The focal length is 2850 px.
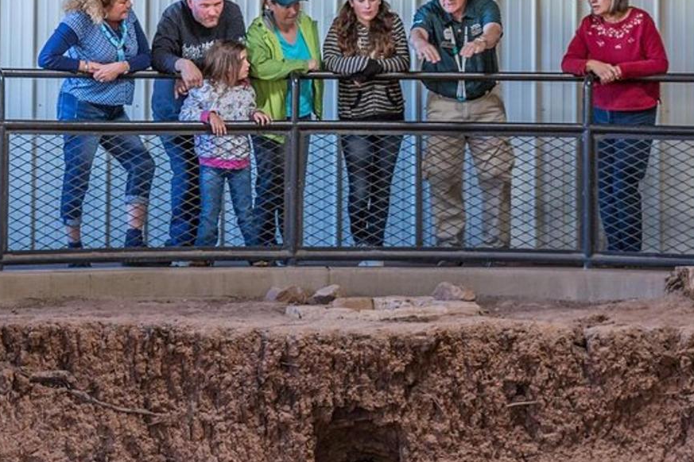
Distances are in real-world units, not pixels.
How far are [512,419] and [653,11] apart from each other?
5.90 metres

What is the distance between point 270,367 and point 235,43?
330cm

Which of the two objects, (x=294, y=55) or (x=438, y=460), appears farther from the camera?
(x=294, y=55)

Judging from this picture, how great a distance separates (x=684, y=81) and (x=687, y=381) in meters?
3.00

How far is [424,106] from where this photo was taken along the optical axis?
1984 centimetres

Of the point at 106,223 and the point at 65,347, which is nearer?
the point at 65,347

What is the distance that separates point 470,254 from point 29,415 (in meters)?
3.77

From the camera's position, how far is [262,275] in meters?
17.1

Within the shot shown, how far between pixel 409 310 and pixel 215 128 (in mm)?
2217

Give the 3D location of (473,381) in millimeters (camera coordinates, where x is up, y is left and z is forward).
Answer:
(-779, -654, 14731)

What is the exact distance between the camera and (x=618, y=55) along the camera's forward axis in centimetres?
1772

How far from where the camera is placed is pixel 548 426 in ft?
48.8

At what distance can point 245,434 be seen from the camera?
1472 cm

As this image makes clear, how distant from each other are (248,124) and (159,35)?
101 centimetres

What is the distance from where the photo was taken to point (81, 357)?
14.4 m

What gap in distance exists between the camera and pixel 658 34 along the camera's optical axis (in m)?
18.0

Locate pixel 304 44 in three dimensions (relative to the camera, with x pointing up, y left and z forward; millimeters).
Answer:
(1167, 269, 17860)

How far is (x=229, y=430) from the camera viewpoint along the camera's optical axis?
14670 mm

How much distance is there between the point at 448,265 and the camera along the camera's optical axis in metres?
17.5

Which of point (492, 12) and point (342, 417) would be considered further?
point (492, 12)

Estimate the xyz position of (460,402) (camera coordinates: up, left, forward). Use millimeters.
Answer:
(-896, -592, 14835)
